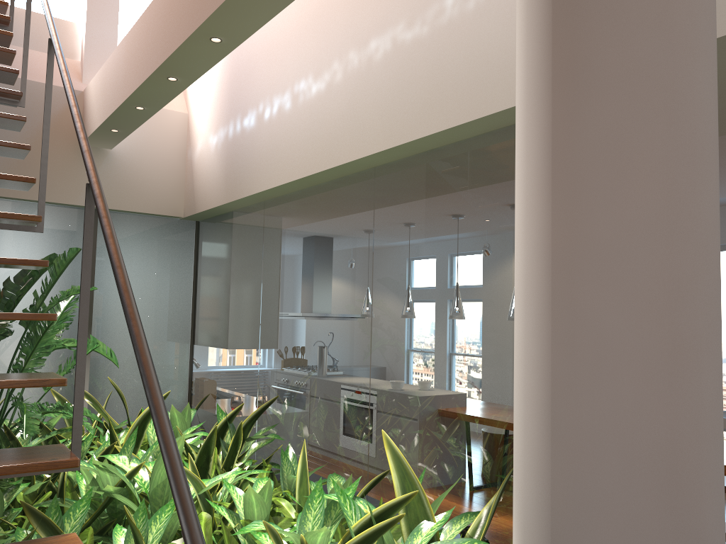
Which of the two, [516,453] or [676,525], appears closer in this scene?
[676,525]

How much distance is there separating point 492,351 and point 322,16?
2.00 m

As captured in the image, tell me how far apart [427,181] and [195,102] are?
274 cm

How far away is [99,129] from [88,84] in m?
0.49

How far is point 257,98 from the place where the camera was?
12.7 feet

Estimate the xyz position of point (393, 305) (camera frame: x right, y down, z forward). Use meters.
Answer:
(0.14, 0.15, 2.89)

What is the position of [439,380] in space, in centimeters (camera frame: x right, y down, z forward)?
(32, 45, 261)

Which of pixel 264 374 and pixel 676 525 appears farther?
pixel 264 374

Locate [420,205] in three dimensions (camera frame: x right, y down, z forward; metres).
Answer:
(0.25, -0.29, 2.78)

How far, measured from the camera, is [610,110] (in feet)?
3.13

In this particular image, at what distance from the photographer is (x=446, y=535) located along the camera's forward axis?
7.16 ft

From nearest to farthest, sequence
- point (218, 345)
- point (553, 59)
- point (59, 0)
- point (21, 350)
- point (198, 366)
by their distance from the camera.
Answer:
point (553, 59)
point (21, 350)
point (218, 345)
point (198, 366)
point (59, 0)

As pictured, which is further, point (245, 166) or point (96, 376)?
point (96, 376)

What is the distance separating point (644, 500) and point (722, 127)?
193 cm

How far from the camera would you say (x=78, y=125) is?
5.72 ft

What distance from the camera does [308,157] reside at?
3.32 m

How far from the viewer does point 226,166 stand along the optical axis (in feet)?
13.9

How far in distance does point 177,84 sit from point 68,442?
2.16m

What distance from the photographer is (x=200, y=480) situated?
8.49 feet

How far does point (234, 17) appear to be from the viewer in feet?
8.20

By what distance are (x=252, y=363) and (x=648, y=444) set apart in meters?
3.35

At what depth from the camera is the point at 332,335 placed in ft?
10.8

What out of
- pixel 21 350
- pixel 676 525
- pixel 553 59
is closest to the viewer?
pixel 676 525
